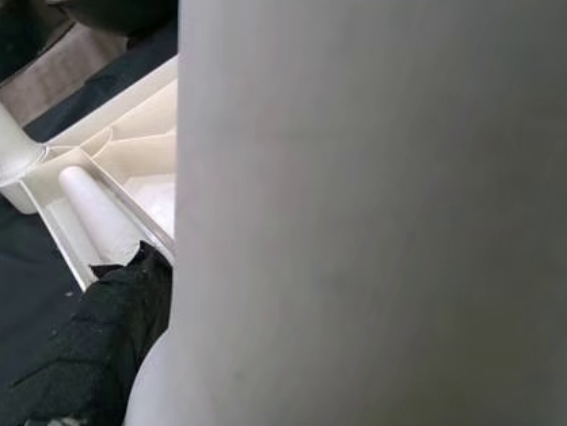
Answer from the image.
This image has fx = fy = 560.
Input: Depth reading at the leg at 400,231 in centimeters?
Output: 5.2
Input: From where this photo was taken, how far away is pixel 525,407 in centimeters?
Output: 6.4
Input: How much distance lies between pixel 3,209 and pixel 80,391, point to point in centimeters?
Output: 46.8
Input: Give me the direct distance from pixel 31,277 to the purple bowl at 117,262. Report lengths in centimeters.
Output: Not in the image.
